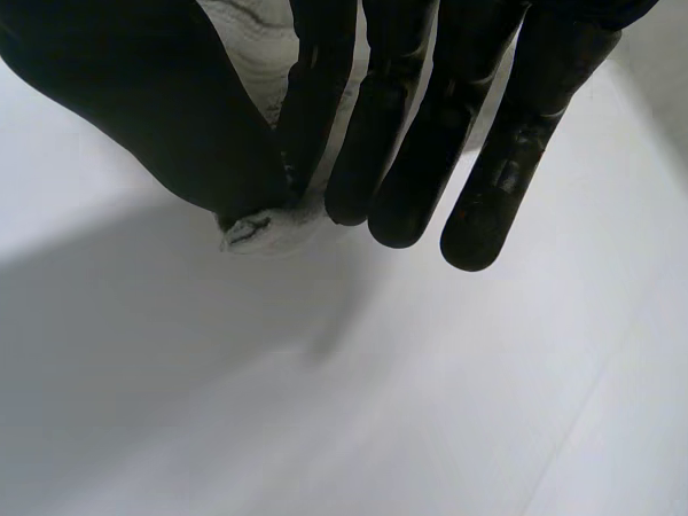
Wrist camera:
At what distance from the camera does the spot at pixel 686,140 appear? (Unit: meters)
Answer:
0.563 meters
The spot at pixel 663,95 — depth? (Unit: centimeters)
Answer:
56.0 centimeters
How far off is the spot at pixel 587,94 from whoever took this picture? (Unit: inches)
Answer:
18.7 inches
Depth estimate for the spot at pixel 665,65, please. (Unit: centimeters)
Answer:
54.6 centimeters
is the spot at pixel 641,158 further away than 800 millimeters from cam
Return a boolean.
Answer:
false
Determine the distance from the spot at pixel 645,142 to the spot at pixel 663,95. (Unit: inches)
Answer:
3.8 inches
